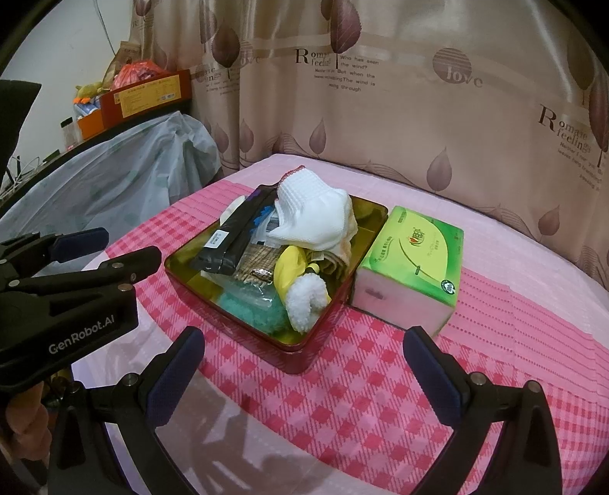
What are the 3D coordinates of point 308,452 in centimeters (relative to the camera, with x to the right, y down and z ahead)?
(0.3, 15.2, 13.0)

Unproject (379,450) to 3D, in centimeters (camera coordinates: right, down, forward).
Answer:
(5.8, 15.5, 12.8)

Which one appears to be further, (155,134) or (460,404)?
(155,134)

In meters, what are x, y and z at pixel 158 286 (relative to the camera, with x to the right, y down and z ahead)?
(-0.184, 0.047, 0.260)

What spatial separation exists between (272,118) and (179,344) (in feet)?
2.030

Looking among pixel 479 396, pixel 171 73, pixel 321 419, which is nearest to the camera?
pixel 479 396

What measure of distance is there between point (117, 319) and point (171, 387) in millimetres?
38

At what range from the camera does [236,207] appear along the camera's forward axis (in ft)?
0.913

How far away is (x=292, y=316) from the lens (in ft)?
0.565

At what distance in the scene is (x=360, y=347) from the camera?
203mm

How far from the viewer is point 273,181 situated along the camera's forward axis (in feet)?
1.578

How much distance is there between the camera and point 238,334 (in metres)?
0.186

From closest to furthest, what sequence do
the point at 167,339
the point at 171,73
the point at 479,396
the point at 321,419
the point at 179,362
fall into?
the point at 479,396
the point at 179,362
the point at 321,419
the point at 167,339
the point at 171,73

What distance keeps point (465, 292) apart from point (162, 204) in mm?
851

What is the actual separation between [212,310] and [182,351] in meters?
0.117

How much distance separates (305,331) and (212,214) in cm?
29.3

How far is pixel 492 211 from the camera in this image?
37.5 cm

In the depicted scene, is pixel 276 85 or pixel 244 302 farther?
pixel 276 85

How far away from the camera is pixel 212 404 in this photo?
0.519 feet

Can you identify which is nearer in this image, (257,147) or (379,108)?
(379,108)

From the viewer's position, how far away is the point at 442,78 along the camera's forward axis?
1.012ft

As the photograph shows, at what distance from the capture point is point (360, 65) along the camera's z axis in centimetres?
37.1

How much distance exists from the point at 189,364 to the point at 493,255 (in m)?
0.418
